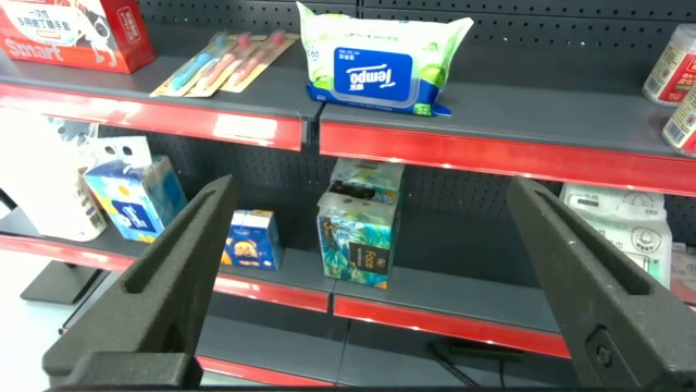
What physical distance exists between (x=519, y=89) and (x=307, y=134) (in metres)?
0.300

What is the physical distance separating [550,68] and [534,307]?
442 mm

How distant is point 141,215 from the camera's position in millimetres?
726

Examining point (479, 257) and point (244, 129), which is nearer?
point (244, 129)

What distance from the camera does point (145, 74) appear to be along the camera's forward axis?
53.2 centimetres

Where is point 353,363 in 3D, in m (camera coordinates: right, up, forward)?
(0.004, -0.434, 0.980)

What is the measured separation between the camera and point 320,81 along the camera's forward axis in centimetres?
45.2

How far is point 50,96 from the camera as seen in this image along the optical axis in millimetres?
506

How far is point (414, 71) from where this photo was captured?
41.1 centimetres

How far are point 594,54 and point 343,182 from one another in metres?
0.465

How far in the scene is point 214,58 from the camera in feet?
1.797

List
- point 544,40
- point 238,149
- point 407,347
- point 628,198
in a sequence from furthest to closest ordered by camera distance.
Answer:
point 407,347
point 238,149
point 628,198
point 544,40

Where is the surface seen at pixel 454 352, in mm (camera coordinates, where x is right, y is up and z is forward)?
(282, -414, 1007)

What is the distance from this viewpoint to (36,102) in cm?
51.6

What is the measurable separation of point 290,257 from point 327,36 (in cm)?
48.8

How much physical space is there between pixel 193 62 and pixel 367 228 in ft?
1.216

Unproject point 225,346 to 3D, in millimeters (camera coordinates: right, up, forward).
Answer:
(-353, -399, 1002)

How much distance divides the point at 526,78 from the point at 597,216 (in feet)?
1.159

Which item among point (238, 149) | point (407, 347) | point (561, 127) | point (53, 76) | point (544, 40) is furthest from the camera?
point (407, 347)

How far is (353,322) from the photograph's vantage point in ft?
3.475

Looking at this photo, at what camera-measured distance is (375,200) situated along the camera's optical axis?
63.6 centimetres

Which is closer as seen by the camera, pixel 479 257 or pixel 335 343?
pixel 479 257

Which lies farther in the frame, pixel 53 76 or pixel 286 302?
pixel 286 302
